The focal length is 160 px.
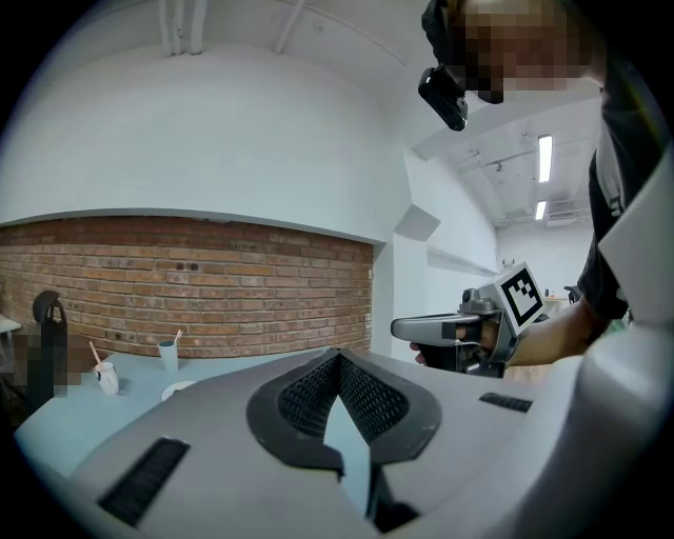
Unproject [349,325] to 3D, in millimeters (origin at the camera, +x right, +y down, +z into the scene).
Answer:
(78, 368, 1020)

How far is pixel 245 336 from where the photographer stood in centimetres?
70.3

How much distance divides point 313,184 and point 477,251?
119.60 inches

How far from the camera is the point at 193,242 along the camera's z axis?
597mm

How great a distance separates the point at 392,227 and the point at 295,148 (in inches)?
29.52

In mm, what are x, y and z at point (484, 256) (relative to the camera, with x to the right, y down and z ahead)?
(3094, -295, 2630)

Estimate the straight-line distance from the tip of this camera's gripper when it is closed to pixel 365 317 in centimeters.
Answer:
104.6

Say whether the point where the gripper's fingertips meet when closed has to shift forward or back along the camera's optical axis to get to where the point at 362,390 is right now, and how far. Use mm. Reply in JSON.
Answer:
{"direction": "back", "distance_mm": 30}

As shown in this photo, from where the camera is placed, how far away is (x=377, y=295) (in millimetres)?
1096

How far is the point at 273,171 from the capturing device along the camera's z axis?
2.215 feet

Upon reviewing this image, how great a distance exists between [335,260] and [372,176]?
652 mm

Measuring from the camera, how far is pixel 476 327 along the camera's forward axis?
0.135m

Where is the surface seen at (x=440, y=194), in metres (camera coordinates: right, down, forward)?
(1.230, -0.909, 1.597)

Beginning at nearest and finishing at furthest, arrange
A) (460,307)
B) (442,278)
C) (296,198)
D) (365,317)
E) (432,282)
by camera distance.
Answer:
(460,307)
(296,198)
(365,317)
(432,282)
(442,278)

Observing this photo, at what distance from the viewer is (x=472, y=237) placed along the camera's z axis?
7.078 ft

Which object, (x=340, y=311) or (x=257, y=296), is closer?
(x=257, y=296)

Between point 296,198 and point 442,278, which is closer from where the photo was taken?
point 296,198

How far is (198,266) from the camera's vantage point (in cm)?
60.9

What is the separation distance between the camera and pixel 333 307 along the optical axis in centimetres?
96.7

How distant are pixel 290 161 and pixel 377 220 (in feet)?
2.080

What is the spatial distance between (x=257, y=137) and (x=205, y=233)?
0.554 metres

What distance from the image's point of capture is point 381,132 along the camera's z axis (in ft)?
3.676

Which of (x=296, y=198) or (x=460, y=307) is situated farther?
(x=296, y=198)

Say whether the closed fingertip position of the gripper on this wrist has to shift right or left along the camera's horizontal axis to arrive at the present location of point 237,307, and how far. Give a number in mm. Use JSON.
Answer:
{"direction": "left", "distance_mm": 495}

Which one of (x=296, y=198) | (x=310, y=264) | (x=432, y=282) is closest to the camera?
(x=296, y=198)

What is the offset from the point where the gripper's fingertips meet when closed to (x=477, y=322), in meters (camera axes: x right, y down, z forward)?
(0.144, 0.004, 0.026)

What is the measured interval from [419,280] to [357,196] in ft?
2.442
